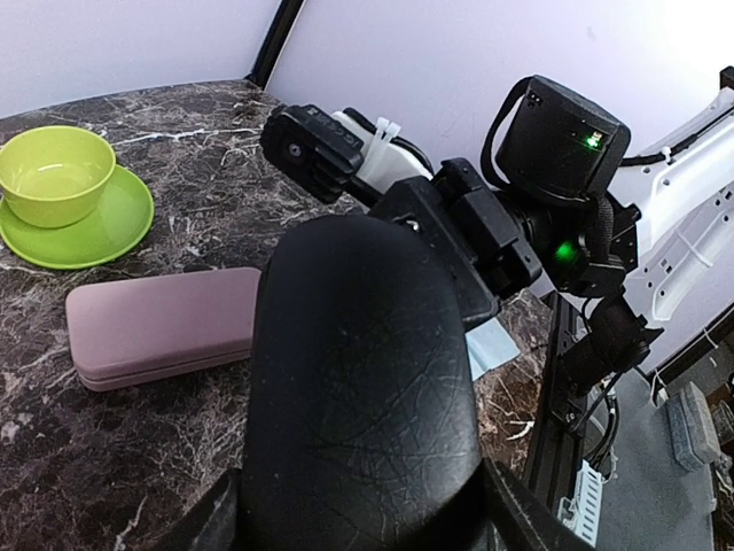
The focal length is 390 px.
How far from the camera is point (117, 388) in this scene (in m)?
0.22

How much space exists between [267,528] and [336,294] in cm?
5.8

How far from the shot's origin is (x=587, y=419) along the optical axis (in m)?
0.42

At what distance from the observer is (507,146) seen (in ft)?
0.66

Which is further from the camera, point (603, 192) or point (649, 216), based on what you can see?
point (649, 216)

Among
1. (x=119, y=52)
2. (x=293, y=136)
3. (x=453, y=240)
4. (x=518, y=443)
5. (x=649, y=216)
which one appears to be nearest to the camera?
(x=453, y=240)

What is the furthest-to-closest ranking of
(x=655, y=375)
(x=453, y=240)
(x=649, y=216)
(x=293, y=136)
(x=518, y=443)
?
(x=655, y=375), (x=518, y=443), (x=649, y=216), (x=293, y=136), (x=453, y=240)

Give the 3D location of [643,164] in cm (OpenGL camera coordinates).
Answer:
(21.5, 8.4, -23.3)

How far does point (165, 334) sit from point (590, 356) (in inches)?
18.51

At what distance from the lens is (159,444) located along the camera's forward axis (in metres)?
0.22

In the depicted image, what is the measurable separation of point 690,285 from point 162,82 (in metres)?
0.80

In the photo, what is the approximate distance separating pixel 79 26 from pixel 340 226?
21.25 inches

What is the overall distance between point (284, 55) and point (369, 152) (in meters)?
0.69

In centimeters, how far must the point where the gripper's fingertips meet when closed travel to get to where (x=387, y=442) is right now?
2.2

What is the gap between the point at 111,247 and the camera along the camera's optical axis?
0.941ft

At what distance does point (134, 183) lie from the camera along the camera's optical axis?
33.7 cm

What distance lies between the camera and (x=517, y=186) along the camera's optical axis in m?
0.20

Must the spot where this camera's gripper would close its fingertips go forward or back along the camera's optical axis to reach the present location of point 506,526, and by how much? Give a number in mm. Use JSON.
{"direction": "back", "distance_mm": 23}

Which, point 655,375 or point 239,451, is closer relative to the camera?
point 239,451

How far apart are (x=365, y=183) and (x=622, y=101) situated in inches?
21.27

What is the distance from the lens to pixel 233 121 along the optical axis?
1.788ft

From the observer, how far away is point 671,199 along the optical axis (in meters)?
0.22

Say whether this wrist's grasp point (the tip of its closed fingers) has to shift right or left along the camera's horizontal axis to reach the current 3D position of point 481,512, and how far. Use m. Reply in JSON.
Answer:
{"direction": "right", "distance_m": 0.027}

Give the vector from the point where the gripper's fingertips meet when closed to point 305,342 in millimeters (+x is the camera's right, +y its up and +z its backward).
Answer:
(-15, 38, 0)

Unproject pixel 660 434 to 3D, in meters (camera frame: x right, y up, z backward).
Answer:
(0.524, -0.272, -0.504)

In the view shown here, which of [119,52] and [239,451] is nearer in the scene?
[239,451]

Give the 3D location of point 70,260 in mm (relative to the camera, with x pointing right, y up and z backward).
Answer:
(-230, 14, -257)
